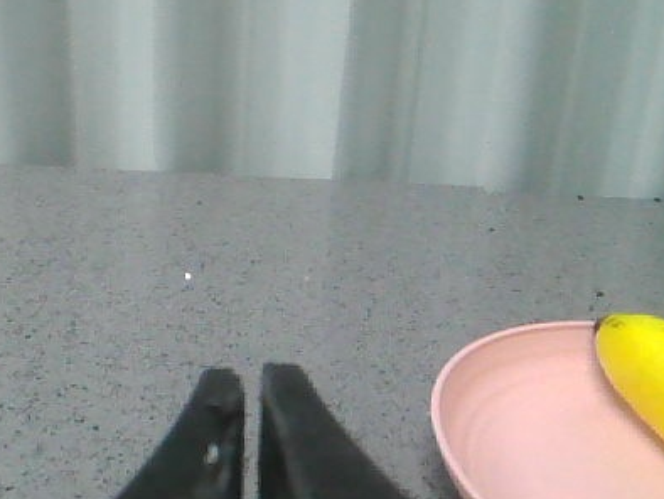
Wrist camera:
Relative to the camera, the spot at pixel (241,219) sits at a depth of 23.9 in.
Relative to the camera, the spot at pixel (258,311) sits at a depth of 18.7 in.
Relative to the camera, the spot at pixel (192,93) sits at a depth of 26.9 in.
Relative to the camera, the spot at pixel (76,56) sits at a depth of 26.1 in.
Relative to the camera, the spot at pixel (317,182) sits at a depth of 28.1 in.
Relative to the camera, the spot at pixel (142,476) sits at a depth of 3.2 in.
